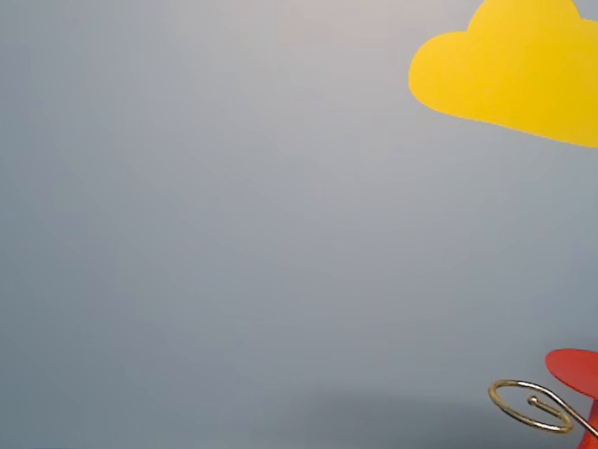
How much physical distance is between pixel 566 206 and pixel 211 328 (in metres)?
0.380

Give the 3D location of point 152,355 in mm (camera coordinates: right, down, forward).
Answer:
(-138, 118, 551)

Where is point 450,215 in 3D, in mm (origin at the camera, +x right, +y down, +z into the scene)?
(151, -6, 572)

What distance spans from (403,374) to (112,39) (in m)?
0.409

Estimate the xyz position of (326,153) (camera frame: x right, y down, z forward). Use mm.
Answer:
(26, -58, 537)

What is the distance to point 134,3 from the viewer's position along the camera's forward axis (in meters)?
0.482

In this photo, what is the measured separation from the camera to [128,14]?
0.483m

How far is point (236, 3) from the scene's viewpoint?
1.626 feet

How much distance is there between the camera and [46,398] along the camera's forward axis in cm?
54.3

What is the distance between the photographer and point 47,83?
484mm

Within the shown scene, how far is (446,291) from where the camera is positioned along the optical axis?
1.935 ft

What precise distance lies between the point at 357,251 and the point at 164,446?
0.263m

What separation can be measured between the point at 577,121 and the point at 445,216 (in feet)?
0.526

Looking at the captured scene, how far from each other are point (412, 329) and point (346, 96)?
9.16 inches

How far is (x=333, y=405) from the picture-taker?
59.7 centimetres

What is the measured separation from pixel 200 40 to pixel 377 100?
16.4 centimetres

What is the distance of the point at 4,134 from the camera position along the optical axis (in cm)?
48.6

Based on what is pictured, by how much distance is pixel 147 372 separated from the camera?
55.5cm
